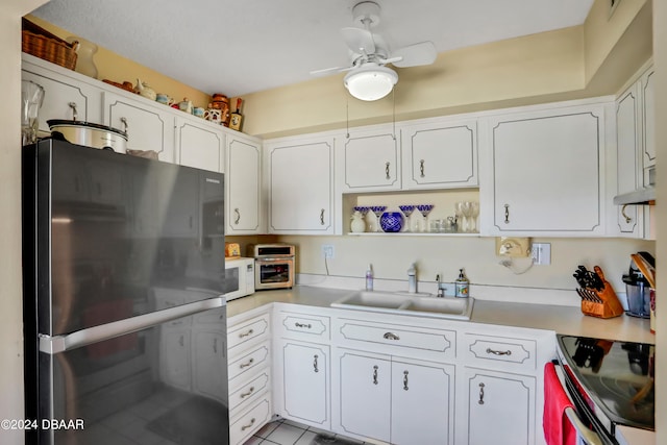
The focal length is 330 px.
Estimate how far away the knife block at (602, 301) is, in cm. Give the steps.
Endpoints: (580, 308), (623, 308)
Actual span ≈ 24.2 cm
Apparent span = 623 − 580 = 43 px
Depth = focal length × actual span ÷ apparent span = 330 × 24.2 ÷ 43 = 185.7 cm
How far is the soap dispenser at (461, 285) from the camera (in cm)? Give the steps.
Endpoints: (462, 268), (462, 298)
Actual span ≈ 20.9 cm
Apparent span = 298 − 268 = 30 px
Depth = focal length × actual span ÷ apparent span = 330 × 20.9 ÷ 30 = 229.9 cm
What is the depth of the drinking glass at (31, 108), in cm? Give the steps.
Endpoints: (32, 81), (31, 143)
Actual span ≈ 23.2 cm
Apparent span = √((32 − 31)² + (143 − 81)²) = 62 px
Depth = focal length × actual span ÷ apparent span = 330 × 23.2 ÷ 62 = 123.5 cm
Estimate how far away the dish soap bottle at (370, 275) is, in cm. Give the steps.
Endpoints: (369, 264), (369, 291)
Actual span ≈ 21.0 cm
Apparent span = 291 − 264 = 27 px
Depth = focal length × actual span ÷ apparent span = 330 × 21.0 ÷ 27 = 256.7 cm
